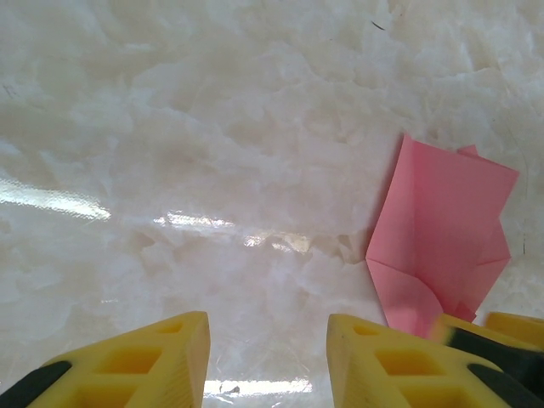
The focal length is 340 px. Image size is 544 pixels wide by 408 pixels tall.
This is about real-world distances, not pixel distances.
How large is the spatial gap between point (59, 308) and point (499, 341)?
0.21 meters

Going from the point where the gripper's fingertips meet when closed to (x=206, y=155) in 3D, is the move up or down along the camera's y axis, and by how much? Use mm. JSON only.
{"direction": "up", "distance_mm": 65}

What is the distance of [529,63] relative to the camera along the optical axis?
0.992 ft

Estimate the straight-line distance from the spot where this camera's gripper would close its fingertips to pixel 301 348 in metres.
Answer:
0.15

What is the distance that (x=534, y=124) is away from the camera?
12.12 inches

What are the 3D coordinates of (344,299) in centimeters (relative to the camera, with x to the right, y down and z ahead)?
(5.5, 6.5, 23.6)

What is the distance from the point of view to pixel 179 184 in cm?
19.4

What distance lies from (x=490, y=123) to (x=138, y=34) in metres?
0.28

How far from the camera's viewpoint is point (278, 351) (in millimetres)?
218

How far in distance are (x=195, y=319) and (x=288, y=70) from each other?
17.9 cm

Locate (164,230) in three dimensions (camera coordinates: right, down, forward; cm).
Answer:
(-5.8, 1.4, 19.1)

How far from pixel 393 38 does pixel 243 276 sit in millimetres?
205

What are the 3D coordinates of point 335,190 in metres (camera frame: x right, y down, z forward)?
(0.047, -0.011, 0.231)

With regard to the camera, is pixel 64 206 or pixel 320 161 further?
pixel 320 161

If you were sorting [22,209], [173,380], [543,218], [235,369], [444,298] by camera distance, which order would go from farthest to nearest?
[543,218] → [444,298] → [235,369] → [22,209] → [173,380]

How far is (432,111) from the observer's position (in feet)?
0.86

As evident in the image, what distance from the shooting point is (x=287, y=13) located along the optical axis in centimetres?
21.6

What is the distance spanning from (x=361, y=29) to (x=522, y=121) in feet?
0.61

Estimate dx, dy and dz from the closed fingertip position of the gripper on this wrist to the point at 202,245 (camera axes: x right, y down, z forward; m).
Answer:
(-0.039, -0.011, 0.105)

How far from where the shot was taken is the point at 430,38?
26.0 centimetres

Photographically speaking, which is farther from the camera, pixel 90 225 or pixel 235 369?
pixel 235 369

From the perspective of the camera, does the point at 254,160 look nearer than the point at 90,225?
No

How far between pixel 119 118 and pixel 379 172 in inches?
6.91

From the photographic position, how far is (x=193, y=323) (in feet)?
0.27

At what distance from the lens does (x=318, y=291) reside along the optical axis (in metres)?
0.23

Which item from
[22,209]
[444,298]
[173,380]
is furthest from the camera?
[444,298]

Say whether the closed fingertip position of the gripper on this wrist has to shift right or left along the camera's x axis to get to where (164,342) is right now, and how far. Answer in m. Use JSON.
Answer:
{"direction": "left", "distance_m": 0.023}
